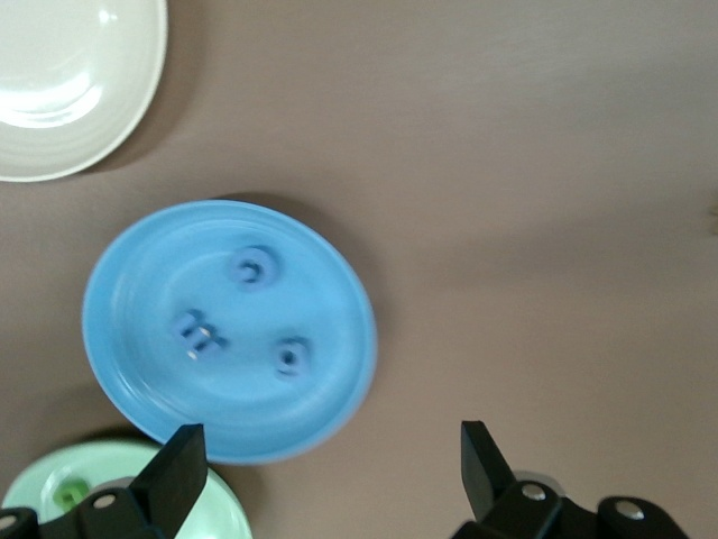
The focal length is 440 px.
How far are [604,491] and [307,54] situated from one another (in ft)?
1.391

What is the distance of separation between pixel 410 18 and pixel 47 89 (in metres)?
0.226

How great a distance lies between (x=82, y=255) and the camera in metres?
0.302

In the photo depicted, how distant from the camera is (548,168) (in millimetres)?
292

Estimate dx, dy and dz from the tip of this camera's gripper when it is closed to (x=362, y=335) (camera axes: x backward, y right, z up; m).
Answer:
(-0.142, 0.012, 0.015)

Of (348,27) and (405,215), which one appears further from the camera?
(405,215)

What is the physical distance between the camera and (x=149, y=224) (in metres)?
0.273

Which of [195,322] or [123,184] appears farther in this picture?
[195,322]

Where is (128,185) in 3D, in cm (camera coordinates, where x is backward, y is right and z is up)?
(-28.8, -15.6, 5.7)

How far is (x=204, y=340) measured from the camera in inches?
12.43

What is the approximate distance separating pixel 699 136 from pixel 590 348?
0.164 metres

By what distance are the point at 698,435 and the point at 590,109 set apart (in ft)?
0.948

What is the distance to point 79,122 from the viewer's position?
0.877 feet

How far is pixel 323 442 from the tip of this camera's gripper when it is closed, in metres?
0.209

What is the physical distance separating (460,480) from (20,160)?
0.399 m

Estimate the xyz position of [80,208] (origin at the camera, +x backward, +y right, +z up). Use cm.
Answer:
(-29.2, -19.1, 4.3)

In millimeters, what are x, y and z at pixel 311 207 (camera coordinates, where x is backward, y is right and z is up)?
(-296, -34, 44)

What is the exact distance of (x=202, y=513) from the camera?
357 millimetres

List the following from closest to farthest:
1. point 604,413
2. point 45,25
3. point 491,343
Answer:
point 45,25 < point 491,343 < point 604,413

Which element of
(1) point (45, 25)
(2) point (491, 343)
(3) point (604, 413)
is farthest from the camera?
(3) point (604, 413)

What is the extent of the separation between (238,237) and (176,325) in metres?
0.081

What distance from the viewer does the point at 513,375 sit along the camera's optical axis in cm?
34.0

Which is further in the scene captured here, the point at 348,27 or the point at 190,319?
the point at 190,319

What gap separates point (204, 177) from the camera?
0.288 meters

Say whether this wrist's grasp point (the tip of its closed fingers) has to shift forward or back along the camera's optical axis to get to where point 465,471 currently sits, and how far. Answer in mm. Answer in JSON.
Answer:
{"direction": "back", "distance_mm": 22}

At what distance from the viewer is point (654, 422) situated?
357 millimetres

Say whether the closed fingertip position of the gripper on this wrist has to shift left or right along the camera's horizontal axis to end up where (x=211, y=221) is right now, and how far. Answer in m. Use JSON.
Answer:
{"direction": "left", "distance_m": 0.088}
